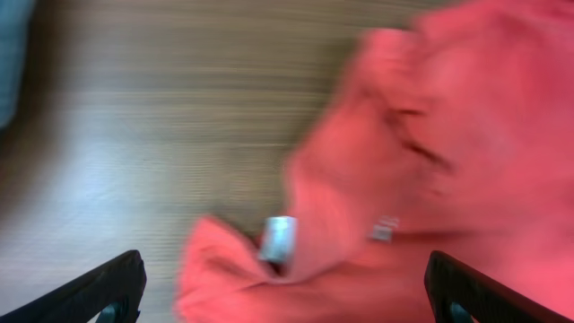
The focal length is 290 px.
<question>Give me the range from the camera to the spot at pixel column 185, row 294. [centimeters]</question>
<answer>19.8 cm</answer>
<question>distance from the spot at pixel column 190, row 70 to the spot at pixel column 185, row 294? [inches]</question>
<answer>6.6 in</answer>
